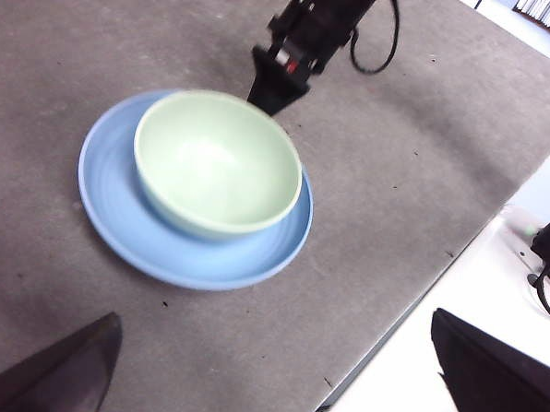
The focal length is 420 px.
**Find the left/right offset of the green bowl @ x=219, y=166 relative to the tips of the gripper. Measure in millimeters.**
left 60

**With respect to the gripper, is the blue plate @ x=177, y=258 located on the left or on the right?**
left

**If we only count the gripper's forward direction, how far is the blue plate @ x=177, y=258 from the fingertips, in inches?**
9.0

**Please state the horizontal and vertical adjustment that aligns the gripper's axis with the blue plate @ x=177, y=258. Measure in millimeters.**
left 89, down 88

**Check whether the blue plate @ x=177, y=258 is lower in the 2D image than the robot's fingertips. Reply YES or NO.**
NO.

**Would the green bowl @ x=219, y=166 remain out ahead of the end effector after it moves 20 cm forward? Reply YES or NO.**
YES.

